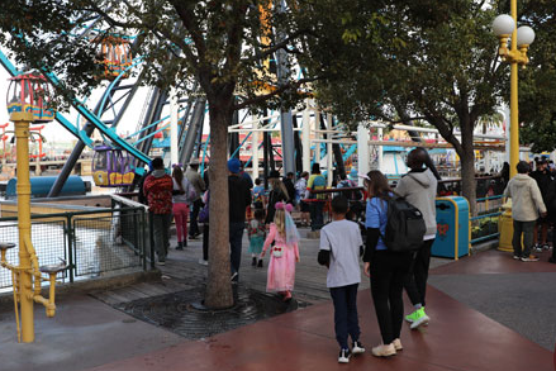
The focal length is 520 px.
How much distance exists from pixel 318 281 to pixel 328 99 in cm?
719

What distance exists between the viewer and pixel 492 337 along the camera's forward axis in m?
5.48

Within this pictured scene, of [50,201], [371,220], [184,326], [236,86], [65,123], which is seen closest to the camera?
[371,220]

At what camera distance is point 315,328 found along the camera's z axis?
5.92 metres

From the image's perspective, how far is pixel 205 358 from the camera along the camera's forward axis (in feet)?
16.6

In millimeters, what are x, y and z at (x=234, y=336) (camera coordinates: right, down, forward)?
(-468, 1643, 5727)

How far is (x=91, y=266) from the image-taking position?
7.78 meters

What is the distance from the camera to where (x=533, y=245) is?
10.5 m

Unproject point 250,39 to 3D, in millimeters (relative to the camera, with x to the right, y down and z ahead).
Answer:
(-382, -2003, 7130)

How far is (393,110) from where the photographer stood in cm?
1627

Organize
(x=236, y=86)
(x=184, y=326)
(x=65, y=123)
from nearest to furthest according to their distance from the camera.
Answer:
(x=184, y=326), (x=236, y=86), (x=65, y=123)

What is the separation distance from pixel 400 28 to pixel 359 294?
3699 mm

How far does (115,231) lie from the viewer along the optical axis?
26.5 feet

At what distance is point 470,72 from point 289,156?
8508mm

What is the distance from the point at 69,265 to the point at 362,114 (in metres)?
10.0

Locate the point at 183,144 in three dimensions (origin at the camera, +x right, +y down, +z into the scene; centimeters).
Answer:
(-590, -253, 3245)

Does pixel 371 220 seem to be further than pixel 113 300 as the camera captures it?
No

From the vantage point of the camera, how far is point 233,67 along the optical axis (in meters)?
6.15

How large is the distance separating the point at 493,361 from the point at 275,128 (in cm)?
2361

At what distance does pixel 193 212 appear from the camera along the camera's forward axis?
1324 centimetres

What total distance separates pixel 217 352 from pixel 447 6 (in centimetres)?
542

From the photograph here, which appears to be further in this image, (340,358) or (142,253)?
(142,253)
